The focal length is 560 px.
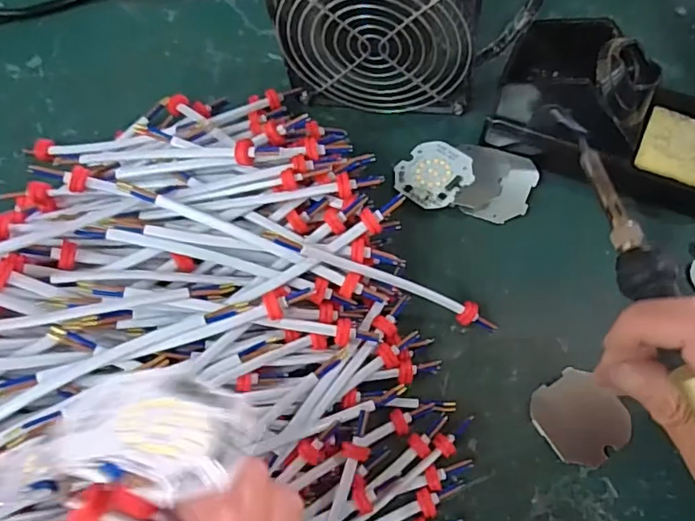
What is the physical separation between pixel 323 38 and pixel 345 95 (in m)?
0.046

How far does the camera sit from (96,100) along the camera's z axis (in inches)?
16.22

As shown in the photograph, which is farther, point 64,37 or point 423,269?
point 64,37

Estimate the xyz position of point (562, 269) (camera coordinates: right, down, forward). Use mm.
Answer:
(128, 5, 317)

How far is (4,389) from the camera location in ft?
0.824

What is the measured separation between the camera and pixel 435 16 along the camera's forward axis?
0.301 meters

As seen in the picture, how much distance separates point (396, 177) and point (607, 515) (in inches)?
8.90

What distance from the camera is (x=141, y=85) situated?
0.412 m

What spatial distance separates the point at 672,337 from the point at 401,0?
218 millimetres

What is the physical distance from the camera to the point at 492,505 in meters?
0.276

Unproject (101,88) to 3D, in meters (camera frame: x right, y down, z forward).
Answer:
(-0.171, -0.121, 0.415)

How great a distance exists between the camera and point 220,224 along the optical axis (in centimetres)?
28.4

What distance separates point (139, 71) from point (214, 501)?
346 millimetres

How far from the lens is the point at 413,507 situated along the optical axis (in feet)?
0.899

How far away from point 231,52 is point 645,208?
0.310m

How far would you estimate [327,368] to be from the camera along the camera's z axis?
28.1cm

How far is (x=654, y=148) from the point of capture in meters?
0.329

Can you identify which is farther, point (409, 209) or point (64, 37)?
point (64, 37)

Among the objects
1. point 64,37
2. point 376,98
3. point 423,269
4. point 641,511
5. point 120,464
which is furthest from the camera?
point 64,37

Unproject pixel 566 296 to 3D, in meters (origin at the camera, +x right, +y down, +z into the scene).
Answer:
(0.127, 0.021, 0.310)

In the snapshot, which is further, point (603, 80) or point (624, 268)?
point (603, 80)

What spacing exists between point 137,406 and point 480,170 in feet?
0.809

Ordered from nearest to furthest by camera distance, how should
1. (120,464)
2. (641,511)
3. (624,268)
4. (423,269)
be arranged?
(120,464)
(624,268)
(641,511)
(423,269)
